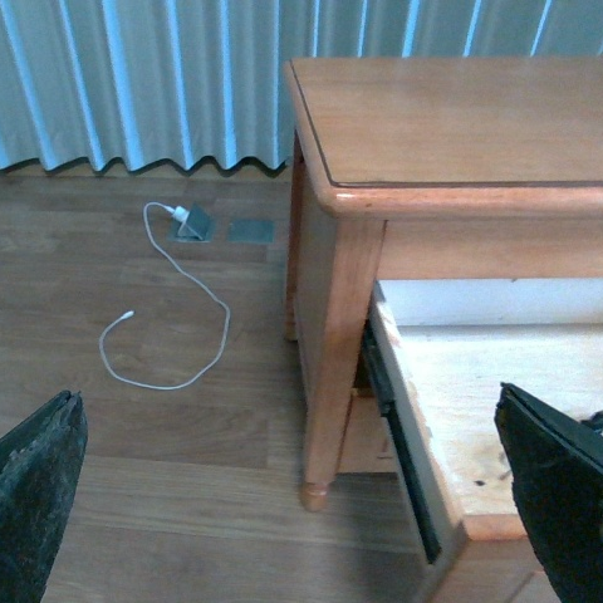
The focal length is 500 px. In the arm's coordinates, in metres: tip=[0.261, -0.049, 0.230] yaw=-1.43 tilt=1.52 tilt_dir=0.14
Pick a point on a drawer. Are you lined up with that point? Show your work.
Drawer: at (461, 390)
Spot straight below the gripper: below the picture
Gap right in the picture ~ 0.212 m
Gap up in the picture ~ 0.287 m
Picture right, in the arm's axes = (cos(yaw), sin(yaw)) = (cos(-1.43), sin(-1.43)) = (0.140, -0.990)
Picture up, in the arm's axes = (-sin(yaw), cos(yaw)) = (0.990, 0.140)
Move = gap right * picture right + gap up * picture up = 0.212 * (0.140, -0.990) + 0.287 * (0.990, 0.140) = (0.314, -0.170) m
Goal = tip + move = (0.261, -0.049) + (0.314, -0.170) = (0.575, -0.219) m
Length of the move = sqrt(0.314**2 + (-0.170)**2) = 0.357 m
Lined up (within 0.02 m)? 0.357 >= 0.02, so no
